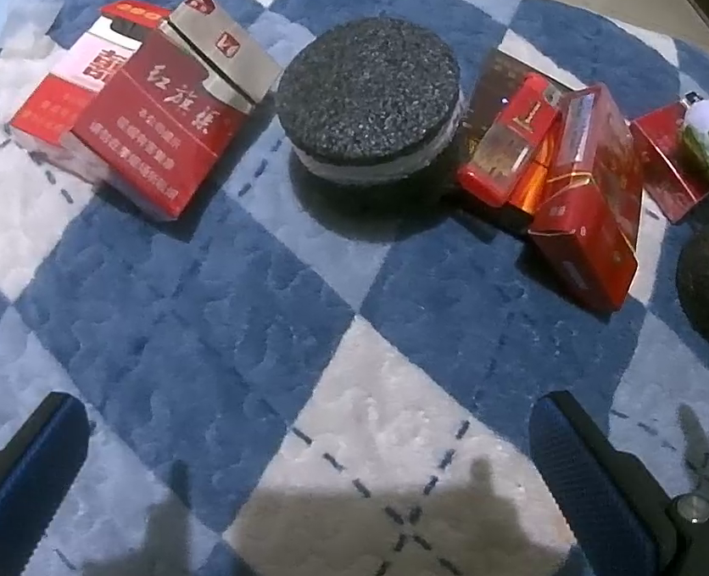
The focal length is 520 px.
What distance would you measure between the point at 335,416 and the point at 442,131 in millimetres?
111

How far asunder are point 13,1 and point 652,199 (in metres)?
0.40

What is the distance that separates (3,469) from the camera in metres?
0.07

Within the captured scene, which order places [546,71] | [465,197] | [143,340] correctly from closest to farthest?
[143,340] → [465,197] → [546,71]

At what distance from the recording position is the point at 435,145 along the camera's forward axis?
0.18 m

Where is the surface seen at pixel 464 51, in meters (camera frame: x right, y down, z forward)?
(0.065, -0.132, 0.268)

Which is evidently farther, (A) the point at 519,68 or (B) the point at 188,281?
(A) the point at 519,68

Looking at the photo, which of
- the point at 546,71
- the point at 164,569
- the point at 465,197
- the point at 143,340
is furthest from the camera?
the point at 546,71

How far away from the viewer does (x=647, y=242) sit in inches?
9.48

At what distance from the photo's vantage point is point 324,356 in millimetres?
198

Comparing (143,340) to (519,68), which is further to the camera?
(519,68)

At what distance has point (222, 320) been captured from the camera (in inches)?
7.73

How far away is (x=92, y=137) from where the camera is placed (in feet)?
0.55

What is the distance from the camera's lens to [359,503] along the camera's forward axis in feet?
0.59

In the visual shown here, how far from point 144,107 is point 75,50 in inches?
2.82

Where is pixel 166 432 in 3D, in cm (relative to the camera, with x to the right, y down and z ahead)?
(-6.9, 5.5, 17.9)

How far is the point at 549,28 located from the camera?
0.956 ft

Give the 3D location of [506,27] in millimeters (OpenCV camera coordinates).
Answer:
(98, -159, 284)

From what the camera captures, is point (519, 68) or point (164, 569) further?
point (519, 68)

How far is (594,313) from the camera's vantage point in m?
0.22

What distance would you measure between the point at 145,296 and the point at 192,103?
8.1 cm

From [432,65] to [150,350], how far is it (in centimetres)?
15.1

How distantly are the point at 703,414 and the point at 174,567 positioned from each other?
0.24m
